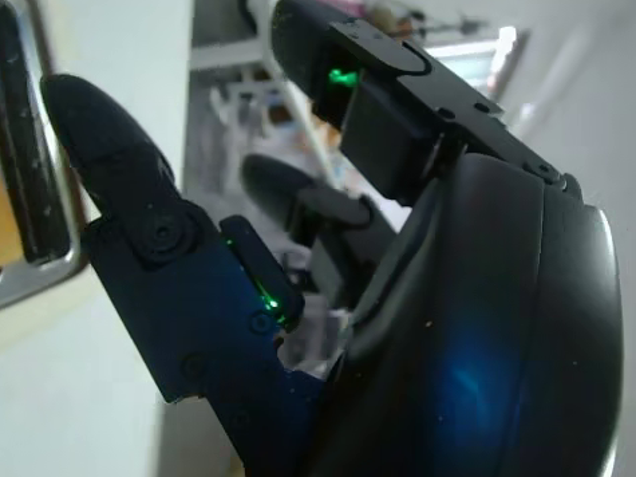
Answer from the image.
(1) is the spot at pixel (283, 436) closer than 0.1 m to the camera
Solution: Yep.
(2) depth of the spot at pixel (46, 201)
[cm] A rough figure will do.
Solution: Approx. 22 cm.
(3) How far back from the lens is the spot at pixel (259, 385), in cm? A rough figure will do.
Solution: Approx. 7 cm.
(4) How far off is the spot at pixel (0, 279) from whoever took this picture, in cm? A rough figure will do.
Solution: Approx. 18 cm.
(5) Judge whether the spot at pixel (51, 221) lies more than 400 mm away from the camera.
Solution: Nope.
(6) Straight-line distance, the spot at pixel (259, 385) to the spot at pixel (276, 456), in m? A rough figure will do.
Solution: Approx. 0.01 m.
